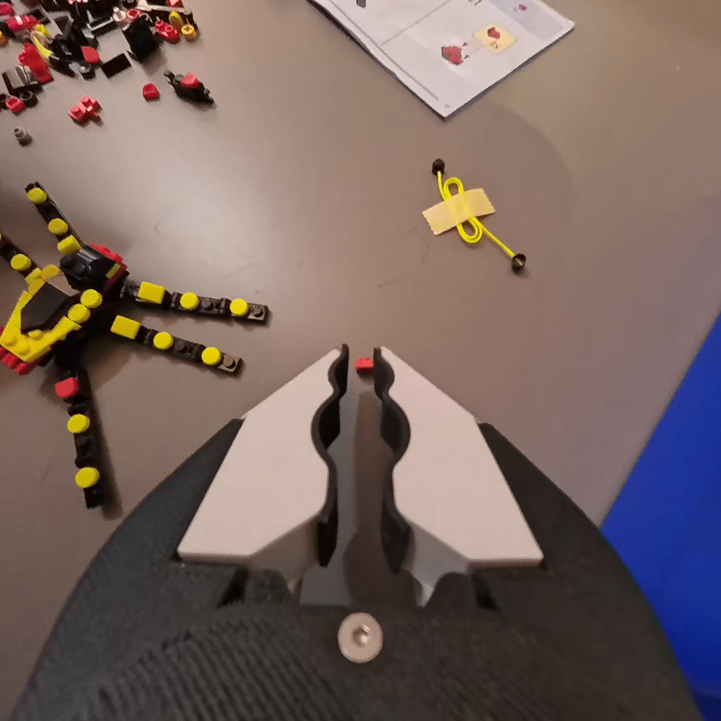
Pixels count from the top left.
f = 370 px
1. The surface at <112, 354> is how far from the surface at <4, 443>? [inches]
2.3 inches.
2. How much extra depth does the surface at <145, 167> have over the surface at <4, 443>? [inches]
1.8 inches.
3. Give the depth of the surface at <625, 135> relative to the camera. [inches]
8.1 inches.
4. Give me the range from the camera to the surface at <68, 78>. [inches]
9.1 inches.
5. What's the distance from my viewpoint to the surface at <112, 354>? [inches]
7.0 inches.
